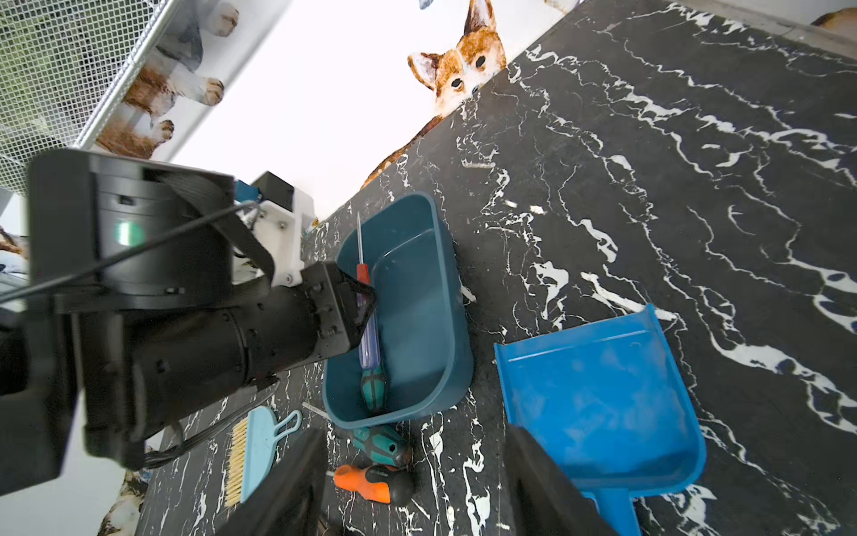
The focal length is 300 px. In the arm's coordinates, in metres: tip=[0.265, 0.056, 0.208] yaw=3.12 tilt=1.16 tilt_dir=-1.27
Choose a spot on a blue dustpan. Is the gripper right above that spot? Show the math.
Blue dustpan: at (590, 382)
Spot straight below the gripper: (569, 470)
Error right in the image: about 0.031 m
Error up in the image: about 0.055 m
Image right, in the arm's axes = (cos(yaw), sin(yaw)) = (cos(3.12), sin(3.12)) = (-1.000, 0.022)
Image up, in the arm's axes = (-sin(yaw), cos(yaw)) = (-0.022, -1.000)
Move = error right * image right + error up * image up = 0.031 * (-1.000, 0.022) + 0.055 * (-0.022, -1.000) = (-0.032, -0.054) m
Goal = tip + move = (0.265, 0.056) + (-0.032, -0.054) = (0.233, 0.002) m
Distance to move = sqrt((-0.032)^2 + (-0.054)^2) = 0.063 m
Lined up (within 0.02 m)? 0.063 >= 0.02, so no
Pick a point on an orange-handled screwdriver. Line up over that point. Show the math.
Orange-handled screwdriver: at (385, 484)
Spot straight below the gripper: (569, 470)
Error right in the image: about -0.155 m
Error up in the image: about -0.008 m
Image right, in the arm's axes = (cos(yaw), sin(yaw)) = (cos(3.12), sin(3.12)) = (-1.000, 0.022)
Image up, in the arm's axes = (-sin(yaw), cos(yaw)) = (-0.022, -1.000)
Move = error right * image right + error up * image up = -0.155 * (-1.000, 0.022) + (-0.008) * (-0.022, -1.000) = (0.155, 0.005) m
Goal = tip + move = (0.265, 0.056) + (0.155, 0.005) = (0.420, 0.061) m
Distance to move = sqrt(0.155^2 + 0.005^2) = 0.155 m
Already lined up (within 0.02 m)? 0.155 >= 0.02, so no
